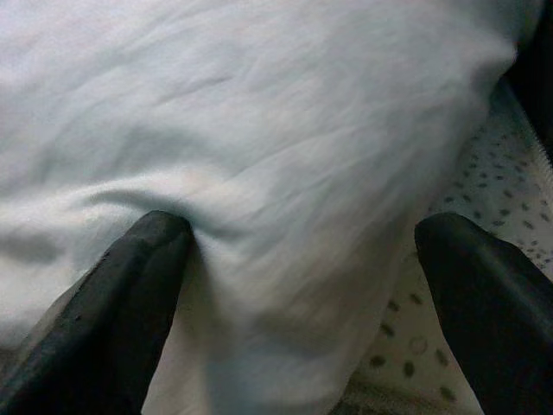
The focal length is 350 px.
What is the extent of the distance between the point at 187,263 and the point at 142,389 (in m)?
0.031

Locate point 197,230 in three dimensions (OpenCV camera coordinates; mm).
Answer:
(-21, 7, 92)

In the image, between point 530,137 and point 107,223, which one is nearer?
point 107,223

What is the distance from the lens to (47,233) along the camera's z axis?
0.106 m

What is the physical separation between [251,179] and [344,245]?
0.028 meters

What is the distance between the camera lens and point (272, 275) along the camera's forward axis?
86 mm

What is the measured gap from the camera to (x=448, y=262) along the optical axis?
8.5 centimetres

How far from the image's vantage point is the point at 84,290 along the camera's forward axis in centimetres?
6.2

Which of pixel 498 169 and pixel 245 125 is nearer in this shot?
pixel 245 125

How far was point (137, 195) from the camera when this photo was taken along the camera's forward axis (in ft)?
0.317

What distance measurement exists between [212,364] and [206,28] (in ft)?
0.314

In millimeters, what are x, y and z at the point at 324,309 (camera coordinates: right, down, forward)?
(12, 27, 91)

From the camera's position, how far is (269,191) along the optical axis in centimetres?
8.7

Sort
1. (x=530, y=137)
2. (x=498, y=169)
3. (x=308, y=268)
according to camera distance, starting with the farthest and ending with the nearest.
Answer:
(x=530, y=137), (x=498, y=169), (x=308, y=268)

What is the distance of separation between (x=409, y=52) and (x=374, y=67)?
18mm

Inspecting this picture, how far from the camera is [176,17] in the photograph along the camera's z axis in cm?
10.5

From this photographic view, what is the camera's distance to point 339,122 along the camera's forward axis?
0.092 meters

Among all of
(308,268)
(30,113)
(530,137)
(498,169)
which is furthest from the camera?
(530,137)

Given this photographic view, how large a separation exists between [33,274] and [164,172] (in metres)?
0.059

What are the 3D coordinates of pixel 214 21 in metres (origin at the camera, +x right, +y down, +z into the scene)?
(-0.019, -0.054, 0.103)

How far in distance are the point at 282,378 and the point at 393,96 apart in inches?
3.30

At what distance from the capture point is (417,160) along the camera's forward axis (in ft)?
0.330
